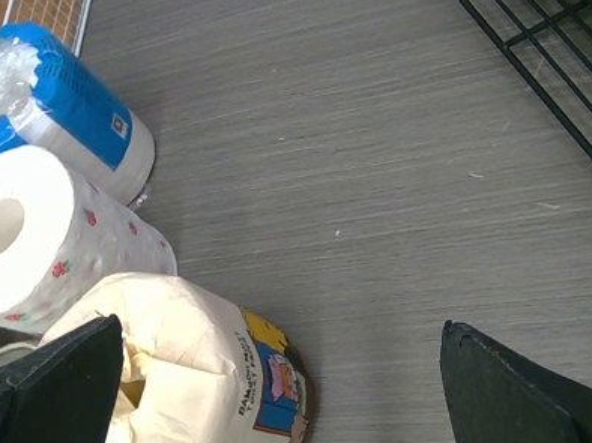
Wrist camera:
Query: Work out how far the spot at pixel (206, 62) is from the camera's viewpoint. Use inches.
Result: 19.6 inches or so.
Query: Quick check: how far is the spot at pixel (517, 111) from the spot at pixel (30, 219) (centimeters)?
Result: 30.7 centimeters or so.
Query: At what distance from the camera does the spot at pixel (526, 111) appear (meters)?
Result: Roughly 0.384 meters from the viewpoint.
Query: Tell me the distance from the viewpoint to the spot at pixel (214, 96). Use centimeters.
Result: It's 47.9 centimeters away.
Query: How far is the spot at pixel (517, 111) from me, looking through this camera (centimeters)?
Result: The camera is 38.6 centimeters from the spot at pixel (517, 111).
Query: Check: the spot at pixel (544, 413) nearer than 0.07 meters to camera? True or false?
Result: false
